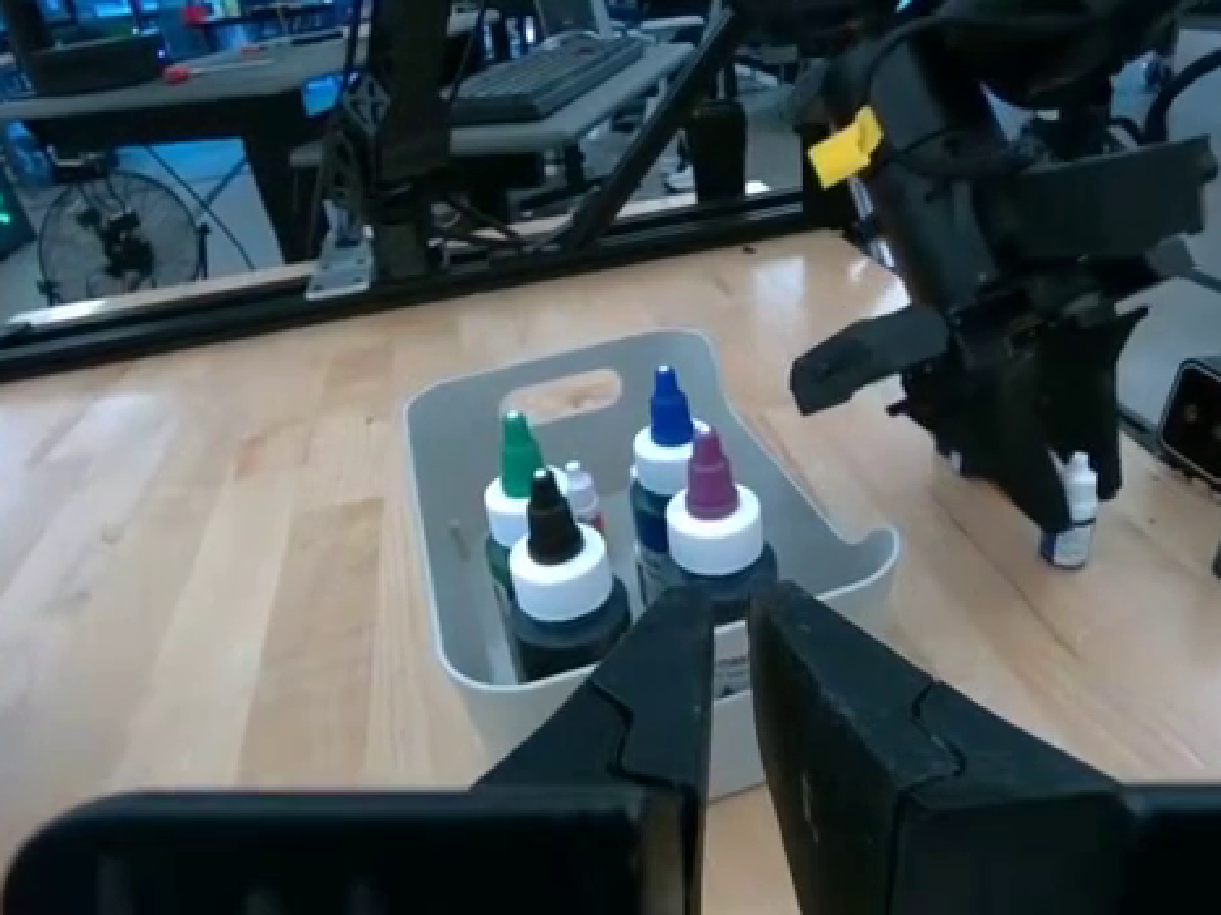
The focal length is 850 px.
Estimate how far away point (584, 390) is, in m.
0.39
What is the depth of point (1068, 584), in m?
0.34
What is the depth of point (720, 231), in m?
0.72
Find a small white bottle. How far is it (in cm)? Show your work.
Pixel: (1068, 545)
Opposite edges: (1063, 565), (1080, 454)
Size in pixels = √((1080 − 1063)² + (565 − 454)²) = 112 px
True size ≈ 4.6 cm
Depth = focal length × true size / size in pixels = 850 × 4.6 / 112 = 34.9 cm
